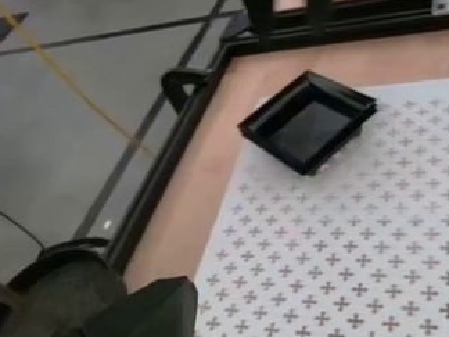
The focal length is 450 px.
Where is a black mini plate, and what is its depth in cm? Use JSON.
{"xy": [311, 119], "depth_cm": 27.7}
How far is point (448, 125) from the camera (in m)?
0.26
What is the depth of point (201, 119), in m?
0.58
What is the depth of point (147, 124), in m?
2.30
